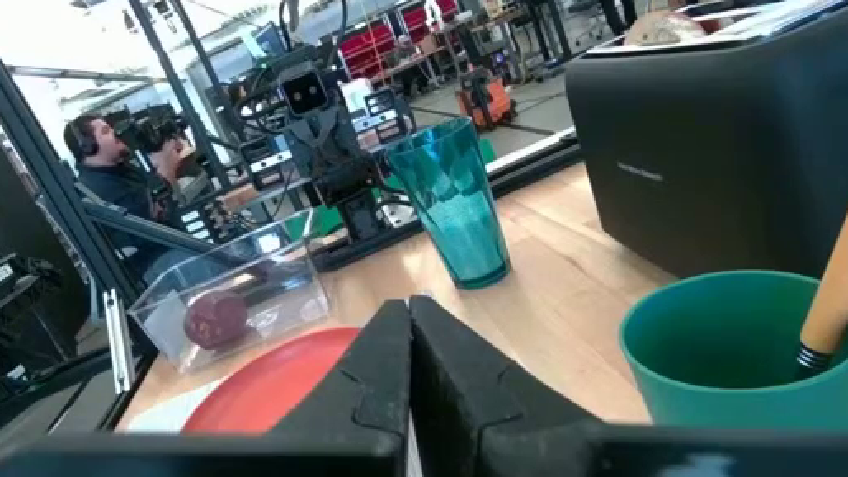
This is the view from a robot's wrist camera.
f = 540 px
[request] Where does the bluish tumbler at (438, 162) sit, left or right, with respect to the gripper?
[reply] right
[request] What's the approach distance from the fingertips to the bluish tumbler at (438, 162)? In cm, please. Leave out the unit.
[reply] 38.8
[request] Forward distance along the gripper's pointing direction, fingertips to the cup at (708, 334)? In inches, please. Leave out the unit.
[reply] 4.3
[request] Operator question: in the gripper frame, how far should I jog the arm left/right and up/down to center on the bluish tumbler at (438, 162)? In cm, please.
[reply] right by 6.9, down by 5.3
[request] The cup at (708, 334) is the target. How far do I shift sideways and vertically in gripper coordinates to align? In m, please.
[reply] right by 0.147, down by 0.067
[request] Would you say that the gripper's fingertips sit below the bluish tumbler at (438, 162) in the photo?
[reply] yes
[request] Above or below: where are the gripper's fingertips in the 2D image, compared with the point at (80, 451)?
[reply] above
